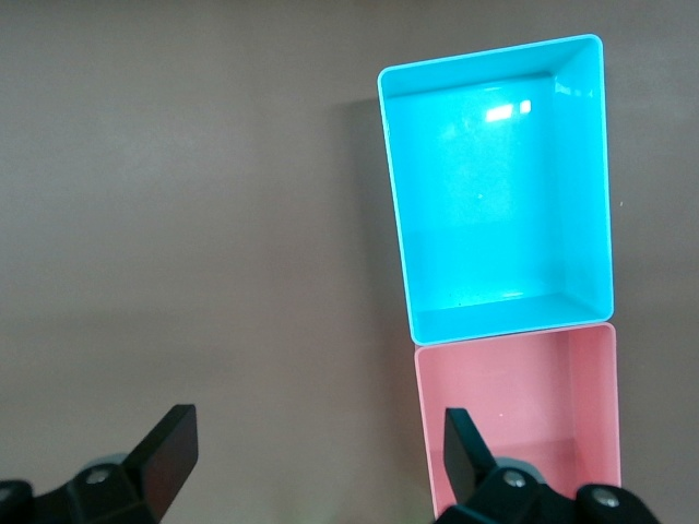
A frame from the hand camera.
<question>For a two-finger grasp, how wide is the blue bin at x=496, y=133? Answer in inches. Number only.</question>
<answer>9.7</answer>
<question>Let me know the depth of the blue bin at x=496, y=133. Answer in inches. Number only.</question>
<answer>21.4</answer>
